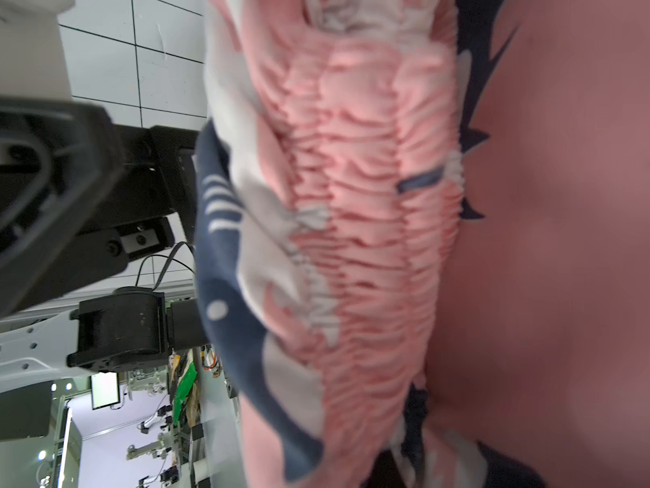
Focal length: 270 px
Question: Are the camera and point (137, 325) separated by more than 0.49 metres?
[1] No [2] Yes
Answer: 1

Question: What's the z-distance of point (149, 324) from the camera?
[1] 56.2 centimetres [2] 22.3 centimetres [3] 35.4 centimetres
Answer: 3

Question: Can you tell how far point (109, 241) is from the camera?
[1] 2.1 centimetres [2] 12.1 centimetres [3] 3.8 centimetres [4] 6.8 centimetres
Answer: 2

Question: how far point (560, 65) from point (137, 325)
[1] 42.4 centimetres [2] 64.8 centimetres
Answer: 1

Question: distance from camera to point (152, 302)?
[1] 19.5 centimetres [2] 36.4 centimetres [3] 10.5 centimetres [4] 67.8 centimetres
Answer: 2

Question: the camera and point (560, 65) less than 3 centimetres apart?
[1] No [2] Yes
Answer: 1

